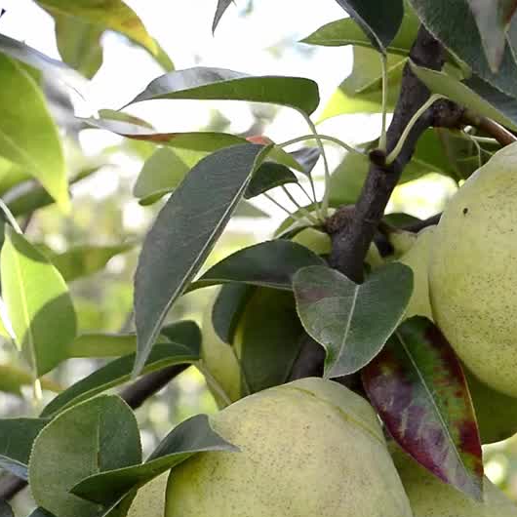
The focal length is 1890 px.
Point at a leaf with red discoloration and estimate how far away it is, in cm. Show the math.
Pixel: (427, 404)
Endpoints: (395, 332), (474, 498)
Apparent size = sqrt((474 - 395)**2 + (498 - 332)**2) = 184 px
Real size ~ 5.6 cm
Distance = focal length * real size / apparent size = 1890 * 5.6 / 184 = 57.5 cm
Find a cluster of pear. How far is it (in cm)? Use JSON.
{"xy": [372, 503], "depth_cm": 52.9}
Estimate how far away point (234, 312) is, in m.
0.616
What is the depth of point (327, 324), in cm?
55.1
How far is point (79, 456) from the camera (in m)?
0.548
